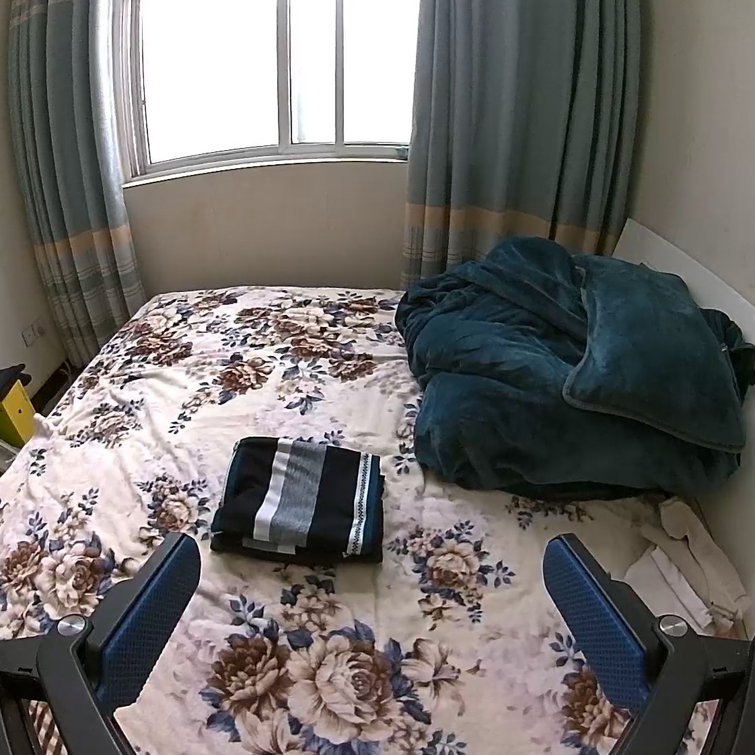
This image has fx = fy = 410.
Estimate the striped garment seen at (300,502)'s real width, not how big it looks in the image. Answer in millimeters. Probably around 396 millimeters.
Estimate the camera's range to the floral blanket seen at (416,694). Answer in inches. About 27.9 inches.
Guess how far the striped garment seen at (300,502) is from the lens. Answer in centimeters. I'd estimate 96.8 centimeters.
